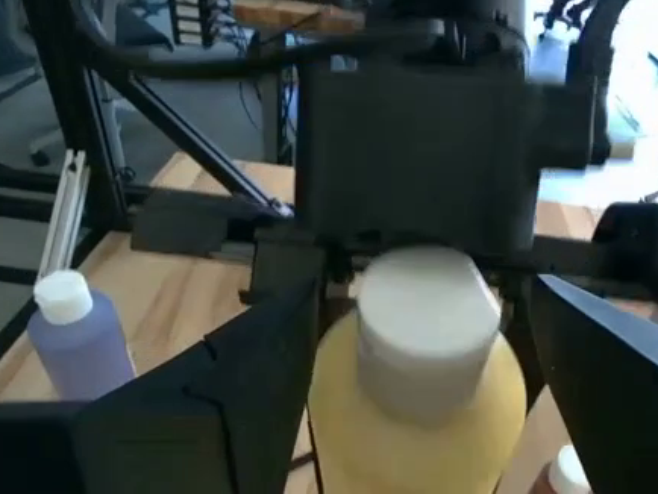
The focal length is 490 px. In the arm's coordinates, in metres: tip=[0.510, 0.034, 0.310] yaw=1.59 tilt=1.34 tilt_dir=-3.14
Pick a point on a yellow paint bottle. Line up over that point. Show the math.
Yellow paint bottle: pixel (422, 381)
Spot straight below the gripper: (436, 299)
Error right in the image ≈ -0.004 m
Error up in the image ≈ -0.022 m
Image right, in the arm's axes = (cos(yaw), sin(yaw)) = (cos(1.59), sin(1.59)) = (-0.019, 1.000)
Image up, in the arm's axes = (-sin(yaw), cos(yaw)) = (-1.000, -0.019)
Move = error right × image right + error up × image up = -0.004 × (-0.019, 1.000) + (-0.022) × (-1.000, -0.019) = (0.022, -0.004) m
Target = tip + move = (0.510, 0.034) + (0.022, -0.004) = (0.532, 0.030) m
Length of the move = √(0.022² + (-0.004)²) = 0.022 m
Lined up already (within 0.02 m)? 0.022 ≥ 0.02, so no
